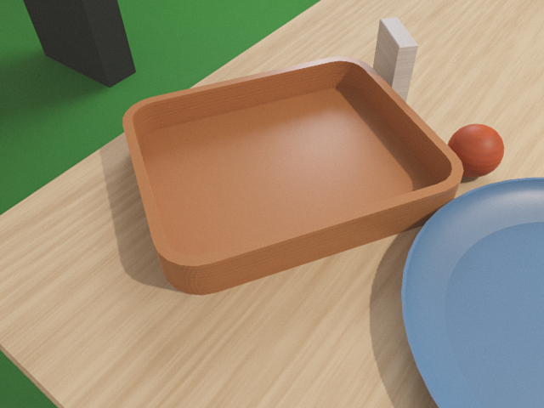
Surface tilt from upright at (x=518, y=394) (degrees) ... 90
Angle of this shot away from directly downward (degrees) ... 43
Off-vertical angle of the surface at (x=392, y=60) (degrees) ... 1
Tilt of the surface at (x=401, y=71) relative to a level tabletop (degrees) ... 90
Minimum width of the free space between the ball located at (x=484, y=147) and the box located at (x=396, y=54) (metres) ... 0.068
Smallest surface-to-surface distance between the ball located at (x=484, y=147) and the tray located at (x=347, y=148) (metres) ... 0.005
